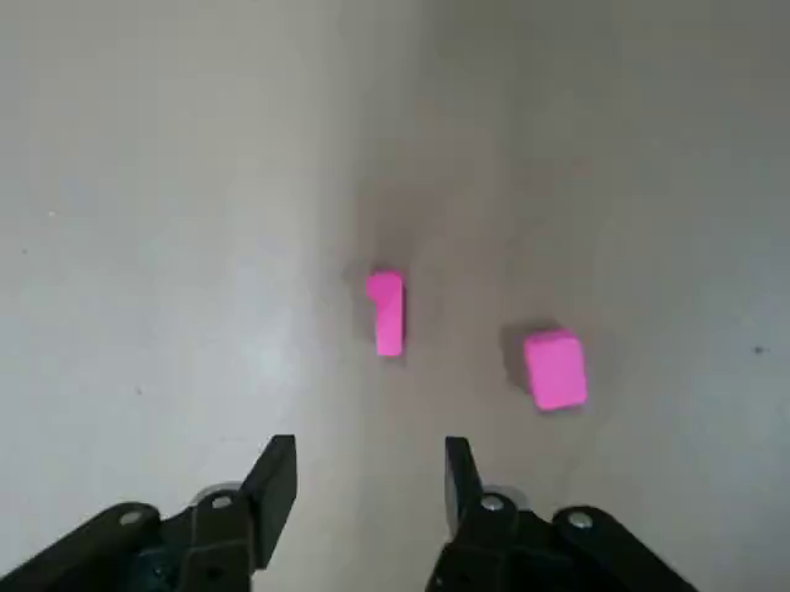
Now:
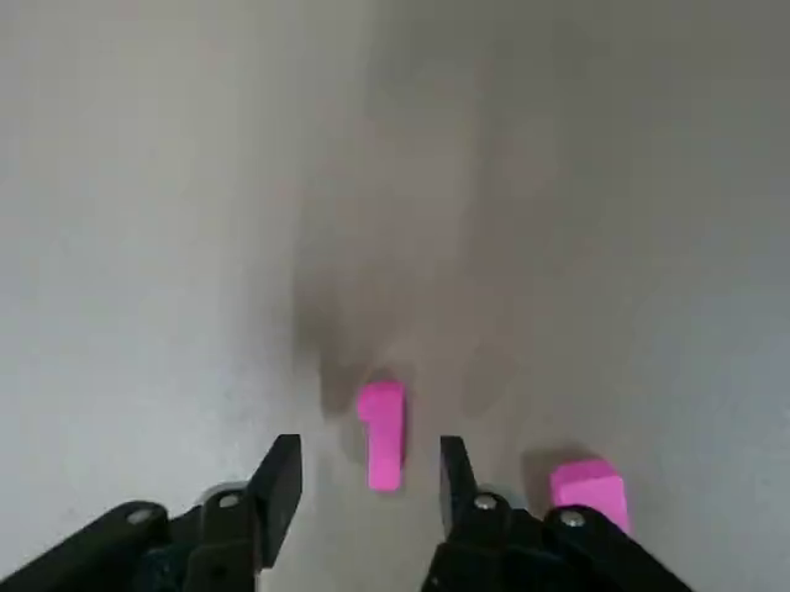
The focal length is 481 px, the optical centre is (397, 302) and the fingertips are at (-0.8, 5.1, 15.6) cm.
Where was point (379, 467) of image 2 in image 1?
[384, 336]
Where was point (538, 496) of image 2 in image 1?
[515, 363]
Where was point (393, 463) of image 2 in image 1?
[396, 333]
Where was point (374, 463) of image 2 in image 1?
[380, 332]
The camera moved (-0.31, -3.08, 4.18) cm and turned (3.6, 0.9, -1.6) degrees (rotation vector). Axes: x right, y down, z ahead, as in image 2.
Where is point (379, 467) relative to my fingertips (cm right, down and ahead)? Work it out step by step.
In image 1: (384, 336)
Lens distortion: small
With the camera's turn undone = (384, 336) rotated by (-3.6, -0.9, 1.6) degrees = (375, 366)
Shift in y = 366 - 467 = -101 px
Pixels from centre = 366 - 302 = 64 px
Depth = (focal length · move down - pixels from centre · move ahead) / shift = (481 · (-3.08) - 64 · 4.18) / (-101) = (-1481.48 - 267.52) / (-101) = -1749 / (-101) = 17.3 cm
Right of the camera = (x - centre x) · depth / focal length = (379 - 397) · 17.3 / 481 = -0.6 cm
Down from the camera = (y - centre y) · depth / focal length = (467 - 302) · 17.3 / 481 = 5.9 cm
From the fingertips = (right, down, depth) - fingertips = (-0.6, 5.9, 17.3) - (-0.8, 5.1, 15.6) = (0.2, 0.8, 1.7) cm
Is that point where the fingertips would close? no
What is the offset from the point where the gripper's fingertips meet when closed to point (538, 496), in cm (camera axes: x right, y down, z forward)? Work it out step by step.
In image 1: (515, 363)
Lens distortion: small
With the camera's turn undone = (515, 363) rotated by (-3.6, -0.9, 1.6) degrees = (506, 397)
Shift in y = 397 - 496 = -99 px
Pixels from centre = 397 - 302 = 95 px
Depth = (focal length · move down - pixels from centre · move ahead) / shift = (481 · (-3.08) - 95 · 4.18) / (-99) = (-1481.48 - 397.1) / (-99) = -1878.58 / (-99) = 19.0 cm
Right of the camera = (x - centre x) · depth / focal length = (538 - 397) · 19.0 / 481 = 5.6 cm
Down from the camera = (y - centre y) · depth / focal length = (496 - 302) · 19.0 / 481 = 7.7 cm
From the fingertips = (right, down, depth) - fingertips = (5.6, 7.7, 19.0) - (-0.8, 5.1, 15.6) = (6.4, 2.6, 3.4) cm
Is that point where the fingertips would close? no
